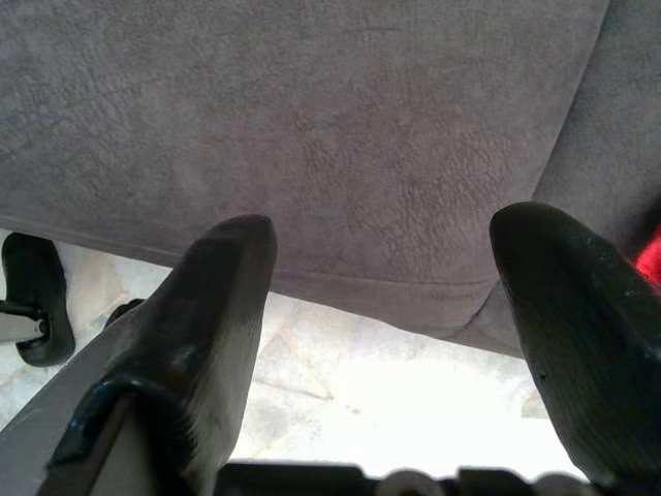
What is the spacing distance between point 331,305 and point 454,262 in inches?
3.20

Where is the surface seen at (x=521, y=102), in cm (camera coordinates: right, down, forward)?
(10.0, -7.2, 21.9)

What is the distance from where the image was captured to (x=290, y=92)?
19.6cm

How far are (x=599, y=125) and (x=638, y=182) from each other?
3.9 cm

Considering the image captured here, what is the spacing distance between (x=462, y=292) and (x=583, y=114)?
0.12 metres

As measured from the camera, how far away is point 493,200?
0.769 ft

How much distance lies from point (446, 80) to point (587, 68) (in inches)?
3.40

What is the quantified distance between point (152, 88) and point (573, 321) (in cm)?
18.9

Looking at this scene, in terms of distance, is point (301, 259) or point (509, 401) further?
point (509, 401)

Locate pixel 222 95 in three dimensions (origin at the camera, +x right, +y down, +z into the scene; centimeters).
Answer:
(-5.0, -6.6, 19.2)

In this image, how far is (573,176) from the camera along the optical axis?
0.777 ft

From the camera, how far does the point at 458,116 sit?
21.2cm

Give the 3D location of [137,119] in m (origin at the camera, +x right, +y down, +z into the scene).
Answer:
(-0.090, -0.056, 0.193)

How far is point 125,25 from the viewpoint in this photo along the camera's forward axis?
0.587 feet

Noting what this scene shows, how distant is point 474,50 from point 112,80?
0.17 meters

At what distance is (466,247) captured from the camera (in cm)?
24.6

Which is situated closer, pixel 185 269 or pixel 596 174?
pixel 185 269

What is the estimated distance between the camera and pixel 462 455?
2.240 feet

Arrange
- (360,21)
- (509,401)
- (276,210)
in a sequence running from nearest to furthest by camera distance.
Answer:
(360,21) < (276,210) < (509,401)

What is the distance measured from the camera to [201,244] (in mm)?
75

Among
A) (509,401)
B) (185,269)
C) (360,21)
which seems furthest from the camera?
(509,401)

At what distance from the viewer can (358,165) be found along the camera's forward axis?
213mm

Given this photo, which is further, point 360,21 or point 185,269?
point 360,21
